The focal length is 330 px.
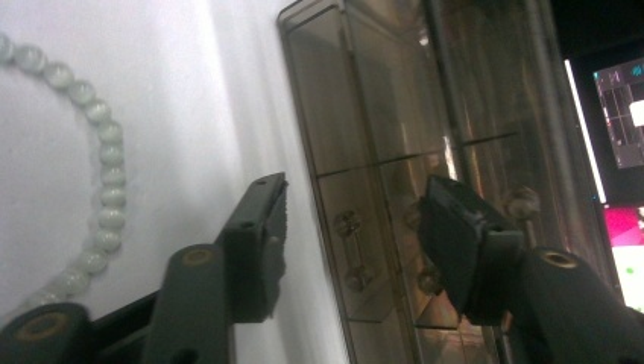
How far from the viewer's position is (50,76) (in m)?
0.083

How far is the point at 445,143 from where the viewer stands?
125 millimetres

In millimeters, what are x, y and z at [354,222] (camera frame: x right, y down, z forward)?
(15, 18, 150)

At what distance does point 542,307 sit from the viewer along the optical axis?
0.056 meters

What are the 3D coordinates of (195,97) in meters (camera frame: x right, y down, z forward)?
(-0.045, -0.030, 0.117)

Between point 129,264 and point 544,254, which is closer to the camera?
point 544,254

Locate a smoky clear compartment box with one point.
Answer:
[380,114]

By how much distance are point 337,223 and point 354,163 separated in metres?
0.030

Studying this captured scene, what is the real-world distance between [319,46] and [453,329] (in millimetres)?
134

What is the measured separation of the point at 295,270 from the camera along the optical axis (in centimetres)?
14.4

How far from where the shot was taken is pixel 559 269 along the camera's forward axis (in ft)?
0.209

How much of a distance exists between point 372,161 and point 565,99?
70 mm

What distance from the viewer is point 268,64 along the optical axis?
0.501 feet

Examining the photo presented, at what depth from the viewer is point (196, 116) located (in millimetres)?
116

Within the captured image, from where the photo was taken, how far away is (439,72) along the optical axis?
0.124 m

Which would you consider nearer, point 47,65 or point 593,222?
point 47,65

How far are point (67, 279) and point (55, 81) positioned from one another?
5.0 centimetres

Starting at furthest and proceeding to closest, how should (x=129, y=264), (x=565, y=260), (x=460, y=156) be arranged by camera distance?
(x=460, y=156)
(x=129, y=264)
(x=565, y=260)
